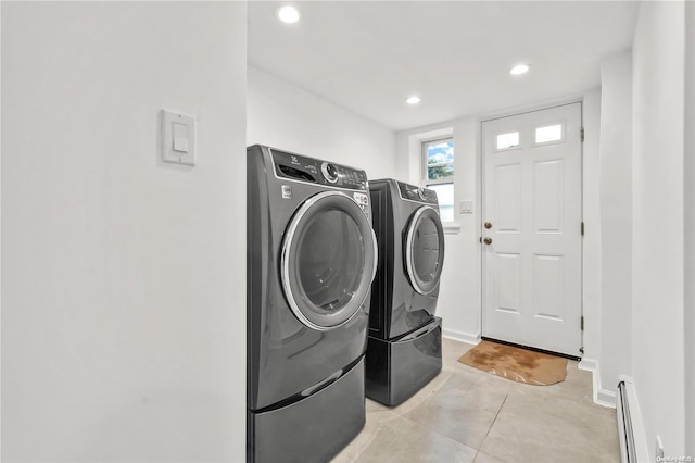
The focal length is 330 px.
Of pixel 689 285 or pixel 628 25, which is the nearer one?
pixel 689 285

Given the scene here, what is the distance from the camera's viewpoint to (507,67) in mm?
2236

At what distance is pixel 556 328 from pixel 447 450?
177cm

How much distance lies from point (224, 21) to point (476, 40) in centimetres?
163

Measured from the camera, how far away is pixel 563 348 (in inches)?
107

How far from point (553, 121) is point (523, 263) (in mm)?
1228

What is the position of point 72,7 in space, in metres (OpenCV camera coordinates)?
(-0.51, -0.42, 0.61)

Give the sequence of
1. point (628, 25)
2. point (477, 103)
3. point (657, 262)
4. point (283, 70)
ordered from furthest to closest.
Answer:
point (477, 103) > point (283, 70) > point (628, 25) > point (657, 262)

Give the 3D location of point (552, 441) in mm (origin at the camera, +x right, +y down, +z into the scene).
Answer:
(994, 1021, 1602)

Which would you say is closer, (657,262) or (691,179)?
(691,179)

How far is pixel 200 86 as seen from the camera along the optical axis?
79 centimetres

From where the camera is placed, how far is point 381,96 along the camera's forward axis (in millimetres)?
2703

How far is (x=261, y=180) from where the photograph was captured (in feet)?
3.94

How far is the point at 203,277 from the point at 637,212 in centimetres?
201

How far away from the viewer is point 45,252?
583 millimetres

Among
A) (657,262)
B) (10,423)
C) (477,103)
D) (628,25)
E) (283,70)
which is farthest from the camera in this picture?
(477,103)

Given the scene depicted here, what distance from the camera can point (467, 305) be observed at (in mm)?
3088

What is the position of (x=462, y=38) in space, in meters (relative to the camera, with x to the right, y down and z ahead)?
(0.66, -1.12, 1.91)

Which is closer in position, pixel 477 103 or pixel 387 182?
pixel 387 182

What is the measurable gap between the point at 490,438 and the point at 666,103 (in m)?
1.56

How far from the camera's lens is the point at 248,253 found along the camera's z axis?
3.95ft

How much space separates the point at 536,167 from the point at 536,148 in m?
0.17

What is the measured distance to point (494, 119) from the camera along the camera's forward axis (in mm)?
3057
